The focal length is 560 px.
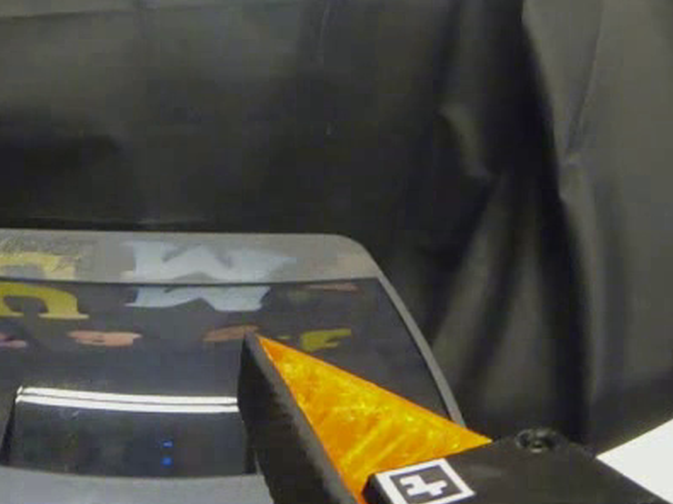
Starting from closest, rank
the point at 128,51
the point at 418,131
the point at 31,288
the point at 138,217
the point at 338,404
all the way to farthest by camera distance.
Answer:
1. the point at 338,404
2. the point at 31,288
3. the point at 128,51
4. the point at 138,217
5. the point at 418,131

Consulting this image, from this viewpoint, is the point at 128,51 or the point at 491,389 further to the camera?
the point at 491,389

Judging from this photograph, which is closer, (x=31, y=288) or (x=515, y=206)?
(x=31, y=288)

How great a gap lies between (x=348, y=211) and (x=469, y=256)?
0.309 metres

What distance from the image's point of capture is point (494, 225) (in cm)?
111.9

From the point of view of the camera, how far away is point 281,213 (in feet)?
3.195

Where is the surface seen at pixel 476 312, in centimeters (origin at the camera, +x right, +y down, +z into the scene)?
(29.3, 14.9, 112.4)

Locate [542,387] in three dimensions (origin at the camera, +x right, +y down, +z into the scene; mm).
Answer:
(400, 296, 959)

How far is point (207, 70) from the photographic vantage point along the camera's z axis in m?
0.803

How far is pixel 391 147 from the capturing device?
1.005 metres

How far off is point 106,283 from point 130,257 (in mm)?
35

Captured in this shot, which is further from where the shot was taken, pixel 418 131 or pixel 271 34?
pixel 418 131

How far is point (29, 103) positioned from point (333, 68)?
19.70 inches

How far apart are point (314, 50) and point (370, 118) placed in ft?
0.572

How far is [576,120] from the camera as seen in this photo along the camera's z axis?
32.25 inches

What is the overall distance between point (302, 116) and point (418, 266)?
49.5 cm

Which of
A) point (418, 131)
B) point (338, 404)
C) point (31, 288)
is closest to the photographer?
point (338, 404)

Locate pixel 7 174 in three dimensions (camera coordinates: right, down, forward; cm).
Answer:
(-52.1, -13.0, 77.2)

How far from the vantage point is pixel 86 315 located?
0.348 meters

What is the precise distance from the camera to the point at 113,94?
2.525ft

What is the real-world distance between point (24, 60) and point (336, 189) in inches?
23.15

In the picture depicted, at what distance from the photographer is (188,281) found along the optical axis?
393 mm

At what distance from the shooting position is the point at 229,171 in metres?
0.894
